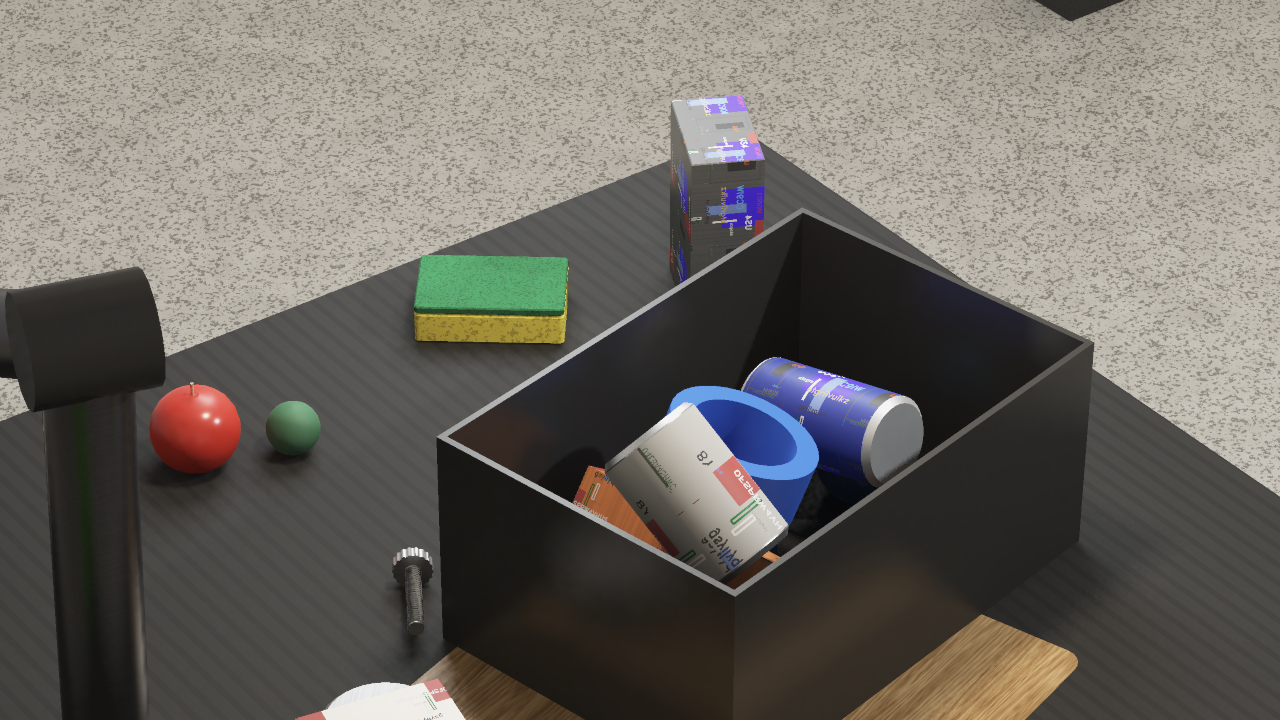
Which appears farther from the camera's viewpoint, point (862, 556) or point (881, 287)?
point (881, 287)

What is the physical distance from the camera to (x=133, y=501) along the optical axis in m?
2.23

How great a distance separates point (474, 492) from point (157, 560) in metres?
0.29

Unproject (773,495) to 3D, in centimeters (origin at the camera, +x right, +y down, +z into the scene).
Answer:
(9.0, 9.1, 275.7)

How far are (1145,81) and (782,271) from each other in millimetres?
2267

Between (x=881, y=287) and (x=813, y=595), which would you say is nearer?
(x=813, y=595)

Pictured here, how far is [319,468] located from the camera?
9.781ft

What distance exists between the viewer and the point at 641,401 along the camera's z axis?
2.88 m

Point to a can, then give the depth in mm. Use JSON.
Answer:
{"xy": [696, 496], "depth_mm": 2661}

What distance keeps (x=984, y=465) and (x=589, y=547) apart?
0.945 ft

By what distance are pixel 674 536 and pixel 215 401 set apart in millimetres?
440

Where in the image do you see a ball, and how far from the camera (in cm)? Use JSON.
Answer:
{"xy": [293, 428], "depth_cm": 296.9}

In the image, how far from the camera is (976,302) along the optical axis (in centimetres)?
286.8

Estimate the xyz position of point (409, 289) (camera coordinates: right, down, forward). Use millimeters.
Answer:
(-178, -55, 3176)

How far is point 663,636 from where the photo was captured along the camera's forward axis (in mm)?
2647

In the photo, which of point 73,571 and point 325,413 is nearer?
point 73,571

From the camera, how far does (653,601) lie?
8.654 feet

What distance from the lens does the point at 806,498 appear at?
2945 mm

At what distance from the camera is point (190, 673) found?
9.140ft
